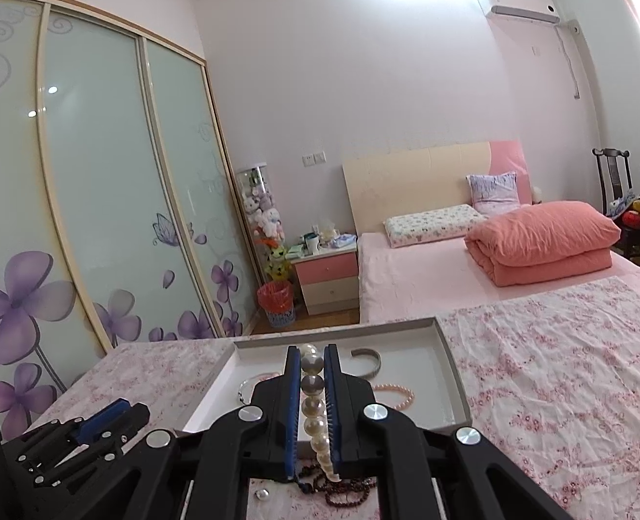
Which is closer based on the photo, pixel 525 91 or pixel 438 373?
pixel 438 373

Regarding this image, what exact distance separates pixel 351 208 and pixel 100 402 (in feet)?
6.637

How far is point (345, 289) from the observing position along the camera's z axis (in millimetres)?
2110

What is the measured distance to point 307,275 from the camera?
2127 millimetres

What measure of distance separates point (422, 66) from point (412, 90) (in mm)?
242

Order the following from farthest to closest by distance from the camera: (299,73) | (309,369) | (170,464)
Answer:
(299,73), (309,369), (170,464)

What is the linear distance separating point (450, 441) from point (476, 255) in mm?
1503

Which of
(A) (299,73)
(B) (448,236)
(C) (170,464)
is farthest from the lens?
(A) (299,73)

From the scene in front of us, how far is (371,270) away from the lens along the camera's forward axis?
158.1 cm

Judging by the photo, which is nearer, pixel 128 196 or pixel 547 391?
pixel 547 391

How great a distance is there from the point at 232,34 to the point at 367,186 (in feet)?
5.858

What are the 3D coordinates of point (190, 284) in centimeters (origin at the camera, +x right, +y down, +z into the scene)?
(-74.4, 13.2, 161.4)

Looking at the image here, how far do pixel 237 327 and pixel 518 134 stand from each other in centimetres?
267.8

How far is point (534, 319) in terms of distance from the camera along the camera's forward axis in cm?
37.3

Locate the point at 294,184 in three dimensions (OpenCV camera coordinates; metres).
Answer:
(-0.199, -0.591, 2.303)

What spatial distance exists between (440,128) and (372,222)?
3.055 ft

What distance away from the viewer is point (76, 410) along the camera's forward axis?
37.2cm

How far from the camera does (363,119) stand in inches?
82.29

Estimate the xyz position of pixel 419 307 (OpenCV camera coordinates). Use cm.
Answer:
(38.3, 18.0, 110.2)

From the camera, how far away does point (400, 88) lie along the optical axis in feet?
6.490

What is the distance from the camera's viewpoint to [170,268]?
57.37 inches

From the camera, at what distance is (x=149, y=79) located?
51.98 inches

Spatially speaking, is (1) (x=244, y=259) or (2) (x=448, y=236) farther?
(1) (x=244, y=259)
